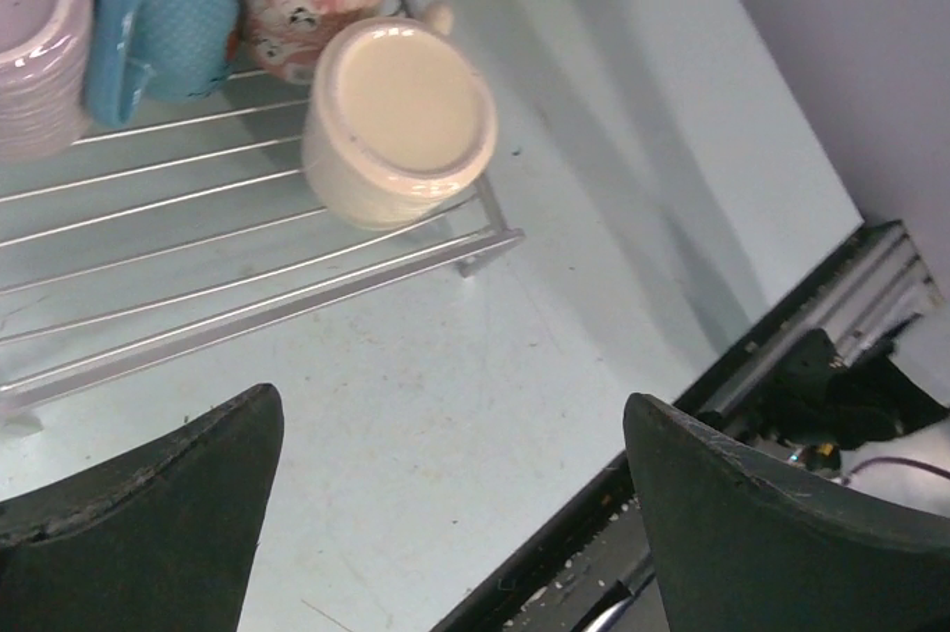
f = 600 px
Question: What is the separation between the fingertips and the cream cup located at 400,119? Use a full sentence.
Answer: Measured from the fingertips, the cream cup located at 400,119 is 0.212 meters away.

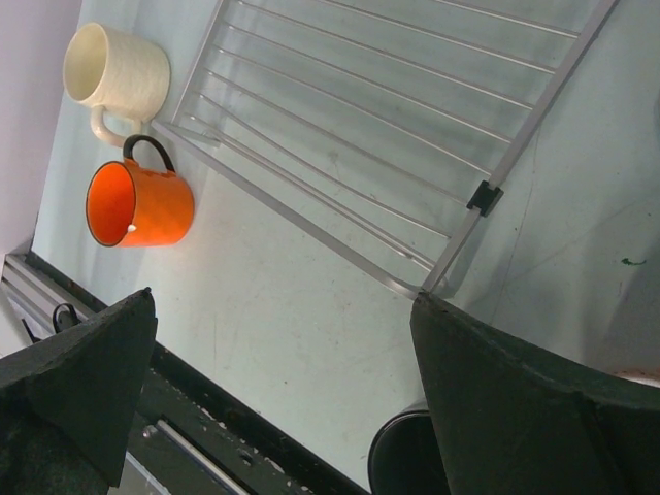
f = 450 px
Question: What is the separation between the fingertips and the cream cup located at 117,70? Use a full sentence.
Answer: Measured from the fingertips, the cream cup located at 117,70 is 0.437 meters away.

